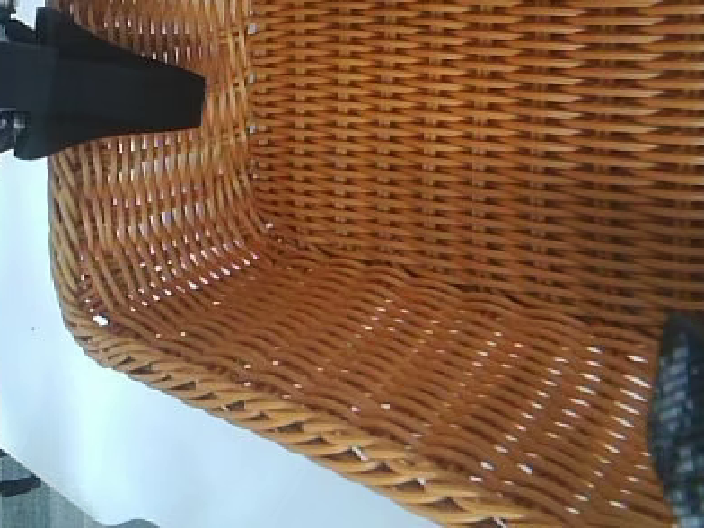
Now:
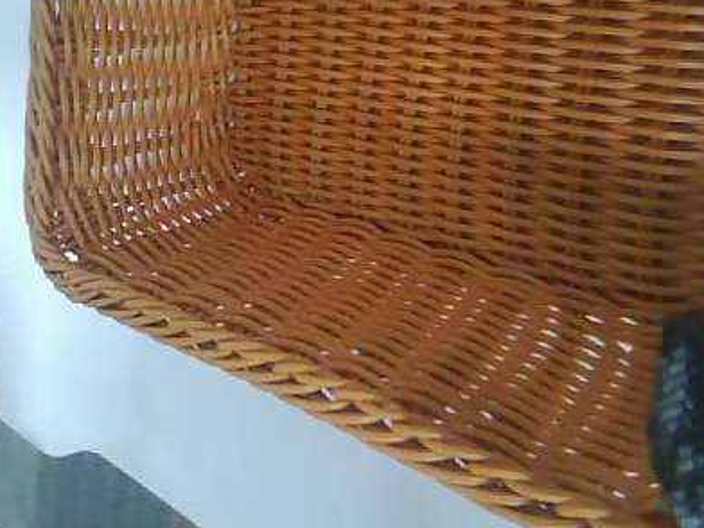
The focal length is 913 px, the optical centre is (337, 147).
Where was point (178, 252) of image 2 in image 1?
[206, 310]
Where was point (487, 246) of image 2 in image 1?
[520, 287]
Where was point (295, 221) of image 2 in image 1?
[323, 271]
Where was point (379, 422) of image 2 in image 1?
[413, 482]
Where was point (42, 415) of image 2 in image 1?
[91, 483]
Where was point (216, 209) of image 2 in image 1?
[244, 263]
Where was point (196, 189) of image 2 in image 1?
[224, 244]
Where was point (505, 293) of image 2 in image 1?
[541, 336]
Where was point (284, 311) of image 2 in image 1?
[312, 366]
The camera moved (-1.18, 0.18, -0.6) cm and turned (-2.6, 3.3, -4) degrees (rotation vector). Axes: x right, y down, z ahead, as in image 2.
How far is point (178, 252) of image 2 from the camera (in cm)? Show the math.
Same point in image 1: (206, 310)
Lens distortion: small
Without the rotation = (206, 310) rotated by (2.6, -3.3, 4) degrees = (143, 258)
Parallax in x = 143 - 178 = -35 px
Pixels from centre = 143 - 337 = -194 px
Depth = (focal length × move right - pixels from centre × move ahead) / parallax = (913 × (-1.18) - (-194) × (-0.6)) / (-35) = (-1077.34 - 116.4) / (-35) = -1193.74 / (-35) = 34.1 cm
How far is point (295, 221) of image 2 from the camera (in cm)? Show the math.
Same point in image 1: (323, 271)
Lens distortion: small
Without the rotation = (323, 271) rotated by (2.6, -3.3, 4) degrees = (263, 226)
Parallax in x = 263 - 295 = -32 px
Pixels from centre = 263 - 337 = -74 px
Depth = (focal length × move right - pixels from centre × move ahead) / parallax = (913 × (-1.18) - (-74) × (-0.6)) / (-32) = (-1077.34 - 44.4) / (-32) = -1121.74 / (-32) = 35.1 cm
